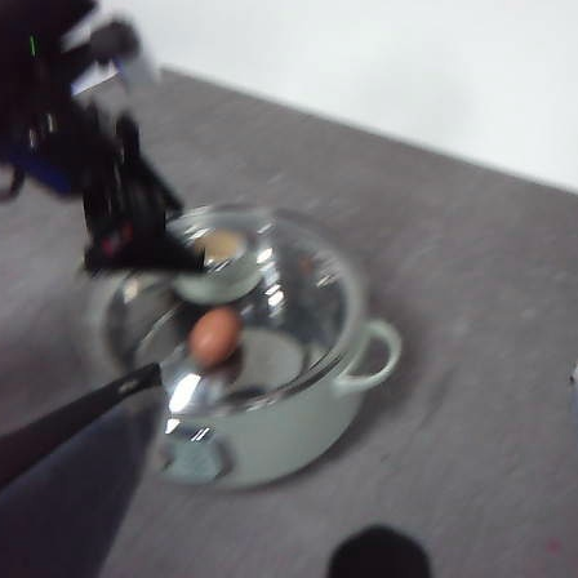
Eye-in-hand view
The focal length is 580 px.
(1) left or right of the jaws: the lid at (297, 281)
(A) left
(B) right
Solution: (A)
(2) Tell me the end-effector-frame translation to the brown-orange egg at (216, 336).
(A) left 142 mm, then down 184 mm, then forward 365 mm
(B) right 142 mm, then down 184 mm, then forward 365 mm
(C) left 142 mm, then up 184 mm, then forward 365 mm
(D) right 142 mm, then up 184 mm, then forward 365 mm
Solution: (A)
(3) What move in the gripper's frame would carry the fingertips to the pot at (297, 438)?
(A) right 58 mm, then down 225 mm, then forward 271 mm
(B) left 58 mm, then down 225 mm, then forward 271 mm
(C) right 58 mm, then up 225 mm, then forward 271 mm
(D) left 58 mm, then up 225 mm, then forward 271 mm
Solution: (B)
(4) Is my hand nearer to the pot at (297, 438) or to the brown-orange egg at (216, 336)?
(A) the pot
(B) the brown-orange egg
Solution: (A)
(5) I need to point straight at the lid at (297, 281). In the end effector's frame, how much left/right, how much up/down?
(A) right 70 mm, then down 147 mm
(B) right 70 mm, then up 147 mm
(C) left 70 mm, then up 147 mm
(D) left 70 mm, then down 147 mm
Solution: (D)
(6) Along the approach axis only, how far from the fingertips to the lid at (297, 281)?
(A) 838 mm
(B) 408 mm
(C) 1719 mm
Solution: (B)
